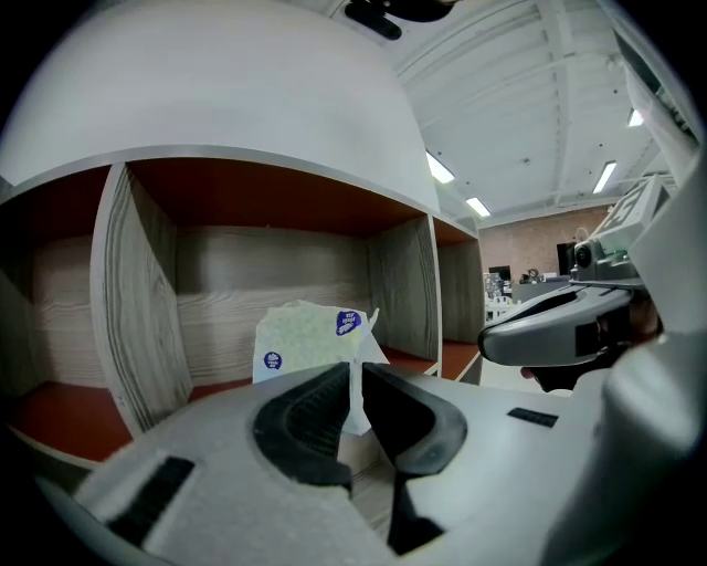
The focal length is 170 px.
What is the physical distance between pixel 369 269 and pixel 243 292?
0.21m

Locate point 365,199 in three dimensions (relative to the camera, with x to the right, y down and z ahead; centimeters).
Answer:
(1.1, -8.4, 15.9)

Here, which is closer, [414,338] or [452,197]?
[414,338]

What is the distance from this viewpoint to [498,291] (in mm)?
1922

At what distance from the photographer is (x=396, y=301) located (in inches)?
10.14

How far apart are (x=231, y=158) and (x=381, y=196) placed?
13.0 cm

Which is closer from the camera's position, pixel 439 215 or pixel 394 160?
pixel 439 215

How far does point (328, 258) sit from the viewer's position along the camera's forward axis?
0.859 ft

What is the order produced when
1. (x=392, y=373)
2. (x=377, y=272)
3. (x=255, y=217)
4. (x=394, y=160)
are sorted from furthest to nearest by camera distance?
(x=394, y=160), (x=377, y=272), (x=255, y=217), (x=392, y=373)

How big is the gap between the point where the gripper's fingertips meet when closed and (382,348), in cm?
17.5

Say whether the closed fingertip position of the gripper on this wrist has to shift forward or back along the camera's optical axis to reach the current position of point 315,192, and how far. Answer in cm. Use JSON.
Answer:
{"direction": "forward", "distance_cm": 2.9}

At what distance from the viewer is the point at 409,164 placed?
42.7 cm

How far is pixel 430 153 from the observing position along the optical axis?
4.576 feet

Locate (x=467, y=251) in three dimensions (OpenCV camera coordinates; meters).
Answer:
(0.284, -0.078, 0.369)

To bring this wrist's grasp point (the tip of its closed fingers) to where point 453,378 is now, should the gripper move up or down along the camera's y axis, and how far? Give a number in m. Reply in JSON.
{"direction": "down", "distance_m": 0.113}

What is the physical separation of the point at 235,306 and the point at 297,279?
0.295 ft

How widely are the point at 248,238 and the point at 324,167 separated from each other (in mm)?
142

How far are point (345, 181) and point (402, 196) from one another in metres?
0.08

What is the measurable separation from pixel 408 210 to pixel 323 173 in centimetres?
11.7

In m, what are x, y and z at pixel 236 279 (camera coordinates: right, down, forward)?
(-0.147, -0.004, 0.184)

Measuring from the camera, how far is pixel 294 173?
4.17 inches

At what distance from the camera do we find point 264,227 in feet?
0.67

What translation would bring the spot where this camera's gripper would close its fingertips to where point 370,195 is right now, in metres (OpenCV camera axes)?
(0.008, -0.138, 0.040)

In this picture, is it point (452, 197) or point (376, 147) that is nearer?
point (376, 147)

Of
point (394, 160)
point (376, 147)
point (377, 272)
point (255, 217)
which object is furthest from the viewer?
point (394, 160)

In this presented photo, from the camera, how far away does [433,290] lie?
0.665 ft

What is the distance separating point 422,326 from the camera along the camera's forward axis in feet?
0.72
